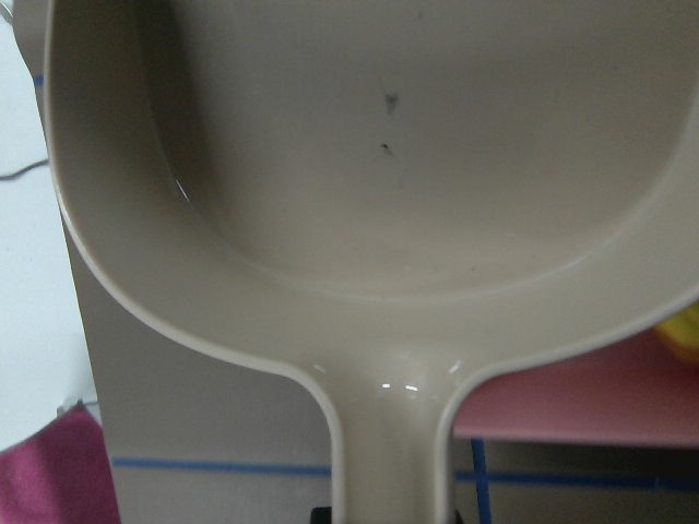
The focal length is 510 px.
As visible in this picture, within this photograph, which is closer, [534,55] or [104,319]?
[534,55]

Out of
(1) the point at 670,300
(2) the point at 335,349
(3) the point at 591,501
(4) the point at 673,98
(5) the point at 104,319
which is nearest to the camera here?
(1) the point at 670,300

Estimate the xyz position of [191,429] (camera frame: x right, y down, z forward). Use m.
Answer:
(-0.148, 0.154, 0.475)

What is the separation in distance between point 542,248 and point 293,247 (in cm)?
9.0

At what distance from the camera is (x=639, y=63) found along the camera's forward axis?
0.171 m

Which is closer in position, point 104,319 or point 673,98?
point 673,98

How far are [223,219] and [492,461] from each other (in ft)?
1.006

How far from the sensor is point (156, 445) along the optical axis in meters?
0.488

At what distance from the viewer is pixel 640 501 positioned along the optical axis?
36.7 centimetres

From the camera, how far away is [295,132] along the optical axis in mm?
195

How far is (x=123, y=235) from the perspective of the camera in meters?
0.169

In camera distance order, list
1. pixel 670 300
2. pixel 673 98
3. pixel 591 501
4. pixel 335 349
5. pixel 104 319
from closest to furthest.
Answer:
pixel 670 300 → pixel 335 349 → pixel 673 98 → pixel 591 501 → pixel 104 319

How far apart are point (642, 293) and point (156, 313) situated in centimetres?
13.0

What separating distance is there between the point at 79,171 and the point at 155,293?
54 mm

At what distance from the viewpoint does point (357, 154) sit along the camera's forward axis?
7.53 inches

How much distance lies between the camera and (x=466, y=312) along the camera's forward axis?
16.2cm

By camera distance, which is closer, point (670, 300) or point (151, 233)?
point (670, 300)

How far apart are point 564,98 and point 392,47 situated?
0.208 ft

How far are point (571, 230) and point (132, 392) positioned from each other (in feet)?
1.461

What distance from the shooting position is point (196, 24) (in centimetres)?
19.6

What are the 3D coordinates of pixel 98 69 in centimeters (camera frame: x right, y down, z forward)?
(-9.3, -7.2, 18.7)

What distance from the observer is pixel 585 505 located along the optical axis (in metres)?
0.378

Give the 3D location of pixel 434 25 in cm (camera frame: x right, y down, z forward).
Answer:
(3.0, -8.6, 18.2)
